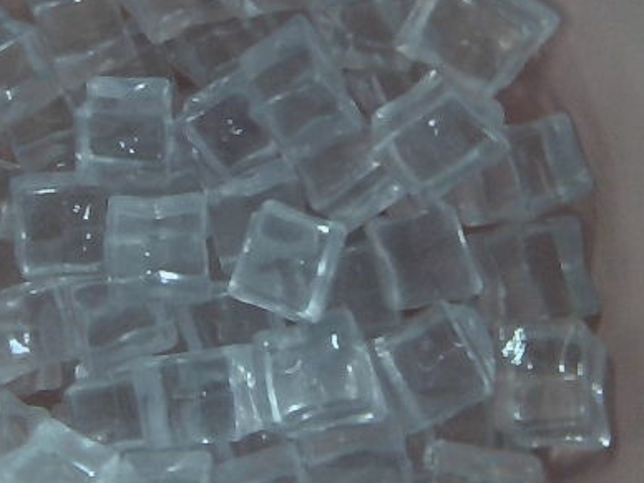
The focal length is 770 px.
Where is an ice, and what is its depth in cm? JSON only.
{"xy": [291, 249], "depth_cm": 17.9}
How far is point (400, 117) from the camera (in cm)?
17.3
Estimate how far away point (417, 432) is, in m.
0.171
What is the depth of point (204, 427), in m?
0.175
